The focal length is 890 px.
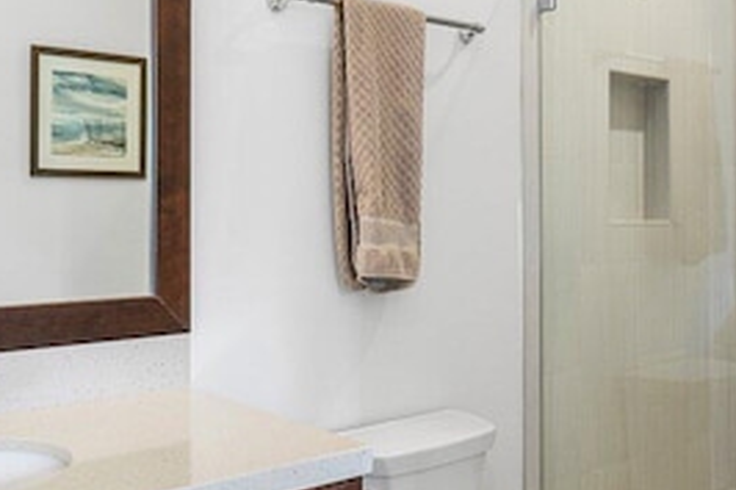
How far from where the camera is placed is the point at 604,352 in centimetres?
241

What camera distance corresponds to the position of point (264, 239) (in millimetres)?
1768

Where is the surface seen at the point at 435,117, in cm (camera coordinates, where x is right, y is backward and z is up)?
(16, -211, 30)

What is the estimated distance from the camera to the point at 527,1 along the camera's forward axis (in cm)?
232

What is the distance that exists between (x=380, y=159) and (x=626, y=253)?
866mm

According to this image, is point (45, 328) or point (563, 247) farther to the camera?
point (563, 247)

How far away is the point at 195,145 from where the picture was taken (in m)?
1.66

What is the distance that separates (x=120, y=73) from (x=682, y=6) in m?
1.54

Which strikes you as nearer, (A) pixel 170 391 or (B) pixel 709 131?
(A) pixel 170 391

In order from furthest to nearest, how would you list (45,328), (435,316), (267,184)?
(435,316), (267,184), (45,328)

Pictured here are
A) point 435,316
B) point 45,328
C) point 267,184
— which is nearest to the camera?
point 45,328

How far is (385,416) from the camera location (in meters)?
1.99

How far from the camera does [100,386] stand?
1531 mm

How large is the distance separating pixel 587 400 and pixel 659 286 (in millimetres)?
355

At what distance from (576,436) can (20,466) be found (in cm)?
155

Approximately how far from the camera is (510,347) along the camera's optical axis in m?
2.31

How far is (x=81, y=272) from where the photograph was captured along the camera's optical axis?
4.93 ft

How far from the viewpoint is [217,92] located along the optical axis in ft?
5.54

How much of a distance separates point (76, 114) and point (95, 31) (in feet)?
0.49

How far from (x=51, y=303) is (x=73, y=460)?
13.9 inches

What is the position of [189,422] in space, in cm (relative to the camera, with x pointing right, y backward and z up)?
(-28, -139, -28)

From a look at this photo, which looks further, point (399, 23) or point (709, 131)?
point (709, 131)

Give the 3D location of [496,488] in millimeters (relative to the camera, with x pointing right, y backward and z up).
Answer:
(318, -2287, -611)
